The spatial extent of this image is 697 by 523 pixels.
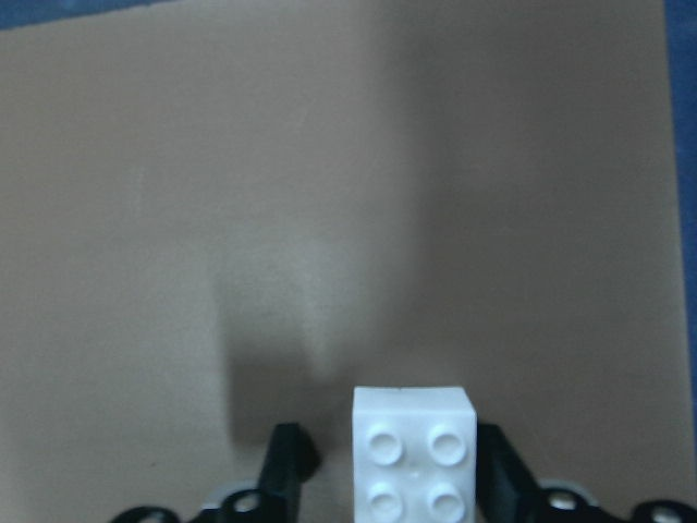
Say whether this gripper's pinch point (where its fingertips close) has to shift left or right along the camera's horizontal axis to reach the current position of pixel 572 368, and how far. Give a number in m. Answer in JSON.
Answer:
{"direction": "right", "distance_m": 0.053}

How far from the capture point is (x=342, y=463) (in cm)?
15.6

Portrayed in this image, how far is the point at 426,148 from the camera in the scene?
0.478 feet

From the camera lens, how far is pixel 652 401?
0.150m

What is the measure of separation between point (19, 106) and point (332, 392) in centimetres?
12.7

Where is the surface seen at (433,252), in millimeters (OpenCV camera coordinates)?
(24, -3, 149)

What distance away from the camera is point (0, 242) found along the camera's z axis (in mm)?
154

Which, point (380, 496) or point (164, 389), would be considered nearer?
point (380, 496)

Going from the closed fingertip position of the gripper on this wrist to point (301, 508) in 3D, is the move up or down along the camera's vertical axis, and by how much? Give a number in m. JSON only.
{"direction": "down", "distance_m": 0.019}

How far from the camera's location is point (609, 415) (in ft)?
0.496

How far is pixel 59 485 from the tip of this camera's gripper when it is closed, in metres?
0.107

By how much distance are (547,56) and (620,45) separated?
0.067 feet

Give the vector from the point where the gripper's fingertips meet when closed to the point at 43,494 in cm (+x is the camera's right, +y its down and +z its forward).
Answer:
(-11.2, 1.7, 0.1)

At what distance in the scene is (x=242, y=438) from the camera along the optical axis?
0.514 ft

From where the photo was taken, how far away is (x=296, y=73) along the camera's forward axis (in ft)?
0.476

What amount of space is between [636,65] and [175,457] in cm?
17.9

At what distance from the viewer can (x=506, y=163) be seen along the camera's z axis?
14.5 centimetres

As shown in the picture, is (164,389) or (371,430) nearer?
(371,430)

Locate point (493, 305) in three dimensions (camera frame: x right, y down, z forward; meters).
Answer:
(0.042, 0.012, 0.149)

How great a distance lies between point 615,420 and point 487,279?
58mm

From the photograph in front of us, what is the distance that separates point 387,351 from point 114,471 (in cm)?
9.5

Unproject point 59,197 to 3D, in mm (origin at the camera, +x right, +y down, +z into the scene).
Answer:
(-88, -20, 152)

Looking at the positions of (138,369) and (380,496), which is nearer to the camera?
(380,496)

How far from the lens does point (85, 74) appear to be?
0.485 ft

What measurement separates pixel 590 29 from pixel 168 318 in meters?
0.148
